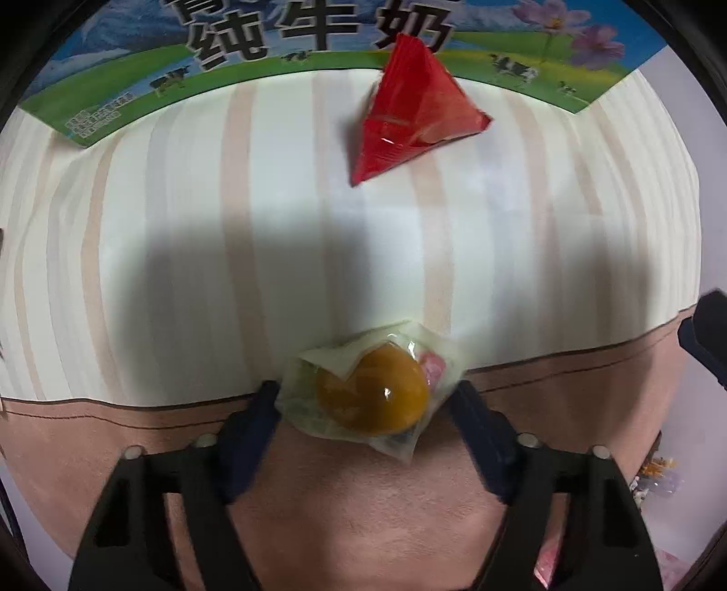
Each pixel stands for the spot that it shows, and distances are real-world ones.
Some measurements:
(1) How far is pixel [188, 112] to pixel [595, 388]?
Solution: roughly 247 millimetres
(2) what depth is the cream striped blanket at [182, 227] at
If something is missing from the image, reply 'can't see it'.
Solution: Looks like 90 millimetres.
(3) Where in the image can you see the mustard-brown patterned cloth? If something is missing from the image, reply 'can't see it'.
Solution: can't see it
